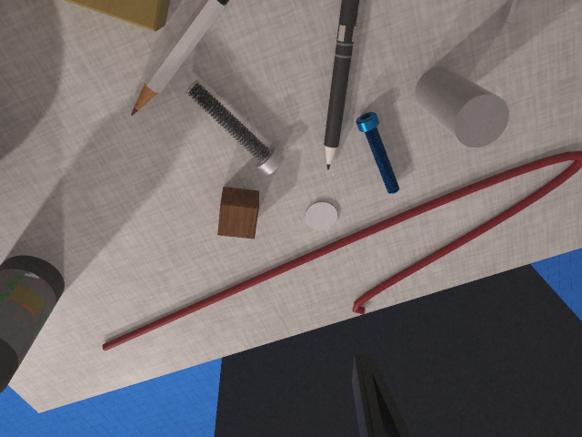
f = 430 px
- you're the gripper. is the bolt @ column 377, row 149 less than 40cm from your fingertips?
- yep
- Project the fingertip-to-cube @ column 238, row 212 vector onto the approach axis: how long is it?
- 14.9cm
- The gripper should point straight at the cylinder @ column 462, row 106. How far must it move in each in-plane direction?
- 11.1cm right / 3.0cm up
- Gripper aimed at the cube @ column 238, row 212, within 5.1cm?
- yep
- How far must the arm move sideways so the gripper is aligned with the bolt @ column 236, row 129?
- 0.4cm right
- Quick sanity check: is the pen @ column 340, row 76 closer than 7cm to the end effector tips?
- nope
